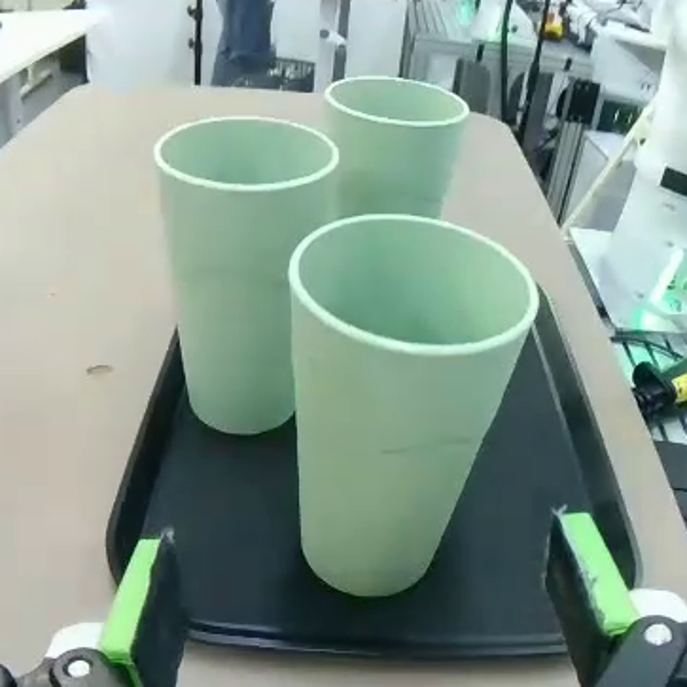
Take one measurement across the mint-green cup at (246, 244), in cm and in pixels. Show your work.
Physical span ≈ 17.1 cm
Opposite edges: (246, 118), (246, 434)
Apparent span = 434 - 118 = 316 px
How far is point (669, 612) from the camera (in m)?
0.104
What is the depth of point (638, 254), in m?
0.791
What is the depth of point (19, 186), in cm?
59.2
